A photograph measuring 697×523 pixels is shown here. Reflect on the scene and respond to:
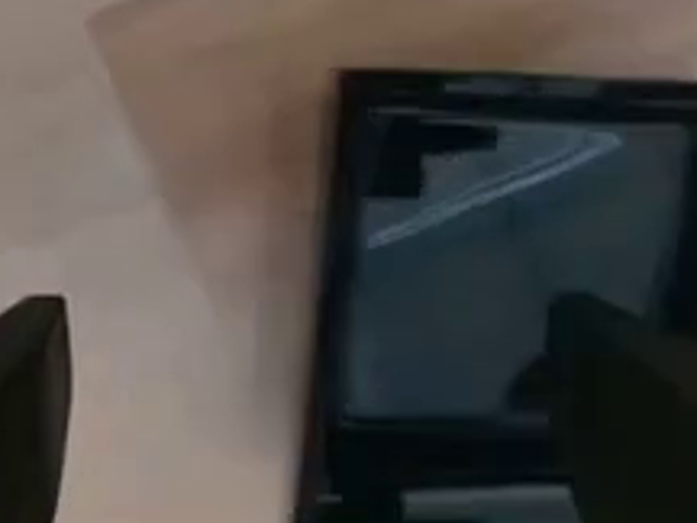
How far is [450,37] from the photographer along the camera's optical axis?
0.126 m

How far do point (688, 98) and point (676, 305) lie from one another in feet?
0.084

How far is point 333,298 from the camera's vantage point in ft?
0.402

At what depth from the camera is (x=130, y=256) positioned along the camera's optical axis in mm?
127

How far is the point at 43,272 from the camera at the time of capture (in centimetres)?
12.5

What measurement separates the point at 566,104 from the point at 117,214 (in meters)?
0.053

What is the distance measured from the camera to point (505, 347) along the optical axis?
129mm

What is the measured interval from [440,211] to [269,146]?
22 mm

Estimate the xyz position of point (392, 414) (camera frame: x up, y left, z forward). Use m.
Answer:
(-0.018, -0.005, 0.130)

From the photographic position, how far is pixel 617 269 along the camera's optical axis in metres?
0.128

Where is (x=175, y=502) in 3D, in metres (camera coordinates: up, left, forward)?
(-0.033, 0.024, 0.144)

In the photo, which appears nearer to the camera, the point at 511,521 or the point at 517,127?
the point at 517,127

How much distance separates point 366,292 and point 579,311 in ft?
0.089

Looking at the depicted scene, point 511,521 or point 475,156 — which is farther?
point 511,521

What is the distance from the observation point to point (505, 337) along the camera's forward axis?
0.129 m

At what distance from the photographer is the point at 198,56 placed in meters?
0.119
